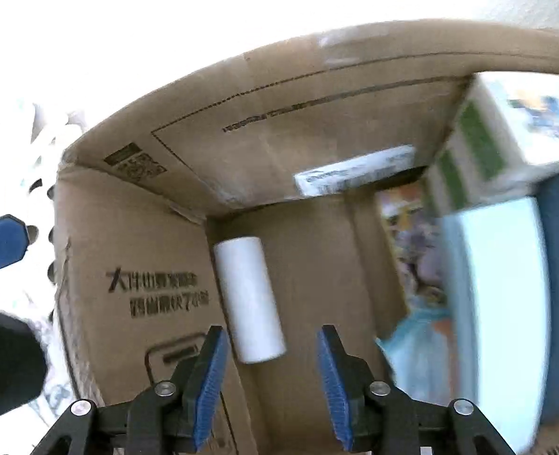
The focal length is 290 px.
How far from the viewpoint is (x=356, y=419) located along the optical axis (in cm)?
6.2

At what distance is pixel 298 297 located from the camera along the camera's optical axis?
248 millimetres

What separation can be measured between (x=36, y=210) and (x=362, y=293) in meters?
0.442

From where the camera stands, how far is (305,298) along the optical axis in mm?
248

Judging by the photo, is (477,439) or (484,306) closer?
(477,439)

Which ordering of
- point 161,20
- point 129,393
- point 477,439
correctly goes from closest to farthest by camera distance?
point 477,439
point 129,393
point 161,20

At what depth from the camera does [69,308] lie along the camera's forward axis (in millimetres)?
90

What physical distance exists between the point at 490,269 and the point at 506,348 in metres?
0.049

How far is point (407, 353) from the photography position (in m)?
0.194

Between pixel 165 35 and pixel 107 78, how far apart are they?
0.108 m

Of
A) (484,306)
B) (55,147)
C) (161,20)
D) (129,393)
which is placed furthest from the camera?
(55,147)

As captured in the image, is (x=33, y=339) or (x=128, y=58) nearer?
(x=33, y=339)

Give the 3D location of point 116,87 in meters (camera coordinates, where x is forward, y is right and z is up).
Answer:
(0.347, -0.237, 0.214)

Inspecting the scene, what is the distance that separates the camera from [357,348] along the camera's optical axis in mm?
236

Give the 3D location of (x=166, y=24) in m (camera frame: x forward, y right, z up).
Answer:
(0.297, -0.144, 0.275)

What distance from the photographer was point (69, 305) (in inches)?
3.54

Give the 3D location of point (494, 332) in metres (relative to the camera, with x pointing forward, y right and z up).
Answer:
(0.123, 0.123, -0.055)

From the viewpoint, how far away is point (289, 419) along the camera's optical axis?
0.761ft

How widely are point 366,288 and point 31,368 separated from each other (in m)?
0.403

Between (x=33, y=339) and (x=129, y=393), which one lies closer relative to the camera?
(x=129, y=393)

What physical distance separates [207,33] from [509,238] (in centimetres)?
39.5

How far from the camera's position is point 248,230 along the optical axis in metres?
0.260

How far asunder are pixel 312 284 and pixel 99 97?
407 millimetres
